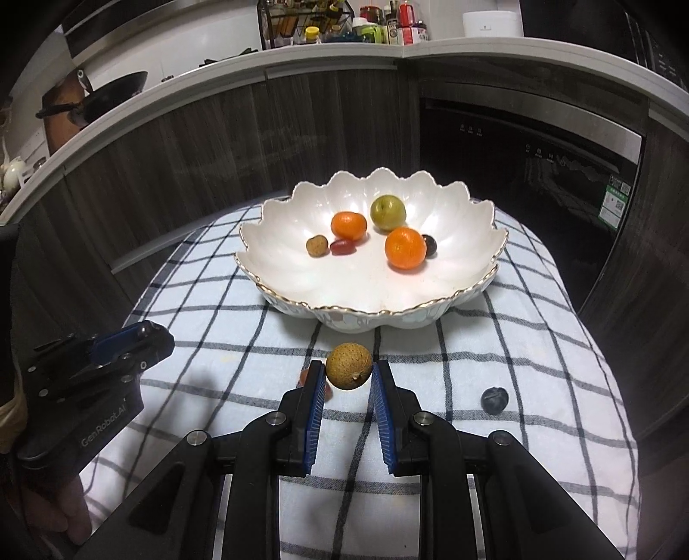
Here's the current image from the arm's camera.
[request] How far from the camera would you say the spot at x=347, y=177 is? (Unit: millimeters)
[reply] Approximately 369 millimetres
[request] Range to the spot at x=333, y=430? (Unit: millimeters)
[reply] Approximately 177 millimetres
[request] Check whether the spot at x=266, y=407 lies at a greater depth than the spot at x=192, y=340. Reply YES or NO.
[reply] NO
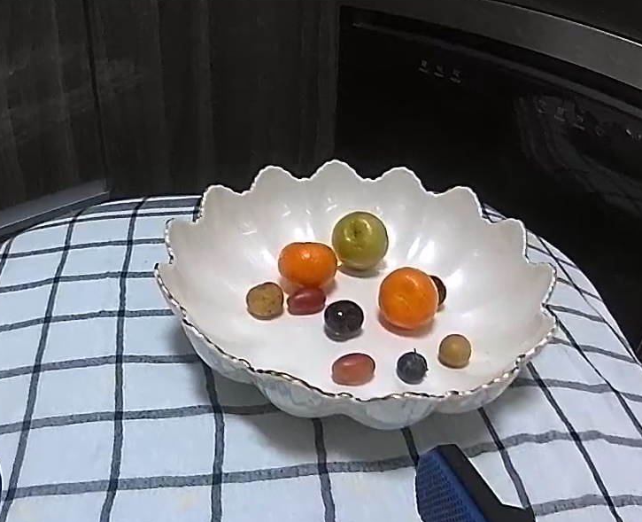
[request] How far from the camera would you say the spot at x=227, y=477 is? (Unit: millimeters)
[reply] Approximately 293 millimetres
[request] Range to the spot at x=178, y=346? (Unit: millimeters)
[reply] Approximately 382 millimetres
[request] Check whether the spot at x=377, y=415 lies at a greater depth than the spot at x=404, y=347. Reply YES or NO.
[reply] NO
